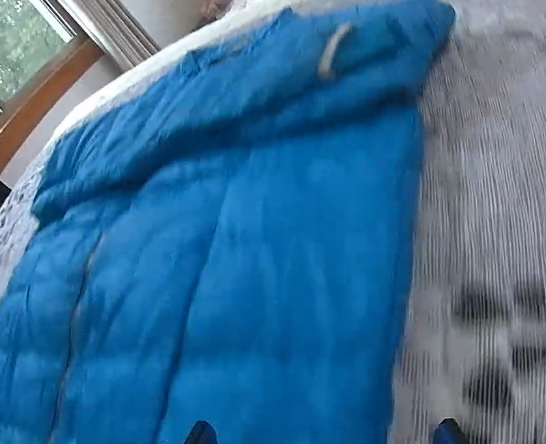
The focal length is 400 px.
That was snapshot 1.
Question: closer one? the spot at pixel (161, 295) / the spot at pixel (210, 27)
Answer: Pretty sure it's the spot at pixel (161, 295).

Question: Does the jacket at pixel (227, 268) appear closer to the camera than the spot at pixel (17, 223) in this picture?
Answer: Yes

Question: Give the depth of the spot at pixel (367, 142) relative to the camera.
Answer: Maybe 21.9cm.

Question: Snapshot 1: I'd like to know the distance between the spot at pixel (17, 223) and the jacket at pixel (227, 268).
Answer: I get 63.4cm.

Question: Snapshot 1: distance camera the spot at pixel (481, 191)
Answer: 18.9cm or so.

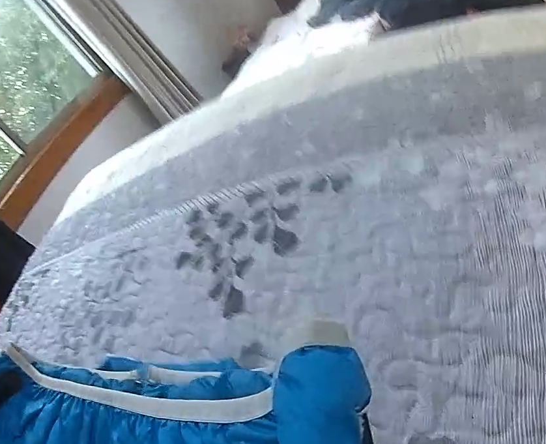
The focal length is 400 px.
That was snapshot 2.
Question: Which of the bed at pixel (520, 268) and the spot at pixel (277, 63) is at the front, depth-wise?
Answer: That's the bed at pixel (520, 268).

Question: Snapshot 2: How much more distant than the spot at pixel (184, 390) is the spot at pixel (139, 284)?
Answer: By about 18.1cm.

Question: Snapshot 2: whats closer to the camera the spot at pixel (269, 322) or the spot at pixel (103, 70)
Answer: That's the spot at pixel (269, 322).

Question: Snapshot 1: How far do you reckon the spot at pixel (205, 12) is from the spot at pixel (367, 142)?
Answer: Just about 306.4cm.

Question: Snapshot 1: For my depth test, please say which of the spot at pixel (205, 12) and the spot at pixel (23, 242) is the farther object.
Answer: It's the spot at pixel (205, 12).

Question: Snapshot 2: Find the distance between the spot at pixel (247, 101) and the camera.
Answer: Somewhere near 63.5cm.

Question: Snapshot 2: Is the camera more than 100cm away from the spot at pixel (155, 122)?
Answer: Yes

